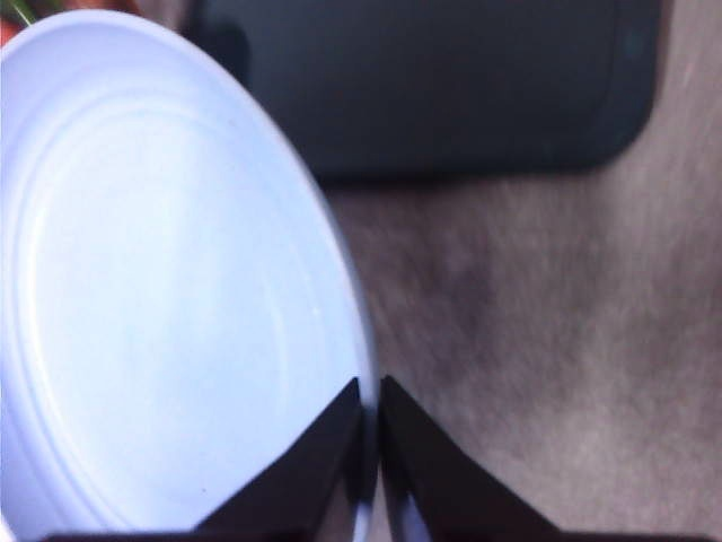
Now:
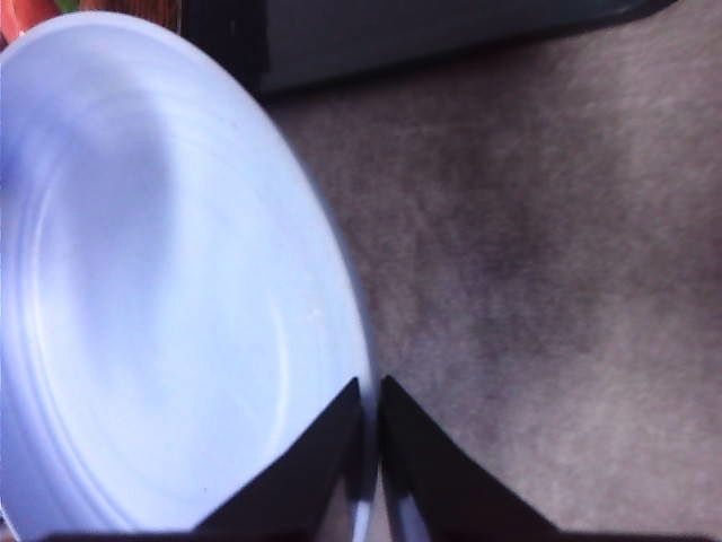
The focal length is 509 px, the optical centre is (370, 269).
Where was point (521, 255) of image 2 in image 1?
[469, 362]
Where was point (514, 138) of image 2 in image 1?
[470, 257]
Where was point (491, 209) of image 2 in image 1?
[445, 317]
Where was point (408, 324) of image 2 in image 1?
hidden
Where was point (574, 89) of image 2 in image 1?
[522, 225]
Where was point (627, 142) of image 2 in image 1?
[564, 277]
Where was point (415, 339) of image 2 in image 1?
hidden
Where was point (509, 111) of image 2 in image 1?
[466, 233]
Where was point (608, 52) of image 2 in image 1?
[551, 199]
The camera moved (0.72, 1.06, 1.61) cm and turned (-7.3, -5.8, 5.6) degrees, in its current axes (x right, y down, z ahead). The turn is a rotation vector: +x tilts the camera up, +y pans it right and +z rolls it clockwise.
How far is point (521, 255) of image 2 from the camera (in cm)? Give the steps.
Match in image 1: (469, 362)
Lens distortion: small
With the camera's turn undone = (469, 362) rotated by (7.3, 5.8, -5.6) degrees = (528, 285)
Parallax in y = 285 - 255 = 30 px
Pixels from centre = 285 - 269 = 16 px
Depth = (focal length * move down - pixels from centre * move ahead) / parallax = (509 * 1.06 - 16 * 1.61) / 30 = (539.54 - 25.76) / 30 = 513.78 / 30 = 17.1 cm
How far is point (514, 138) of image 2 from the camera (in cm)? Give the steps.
Match in image 1: (470, 257)
Lens distortion: small
With the camera's turn undone = (470, 257) rotated by (7.3, 5.8, -5.6) degrees = (521, 178)
Parallax in y = 178 - 138 = 40 px
Pixels from centre = 178 - 269 = -91 px
Depth = (focal length * move down - pixels from centre * move ahead) / parallax = (509 * 1.06 - (-91) * 1.61) / 40 = (539.54 - (-146.51)) / 40 = 686.05 / 40 = 17.2 cm
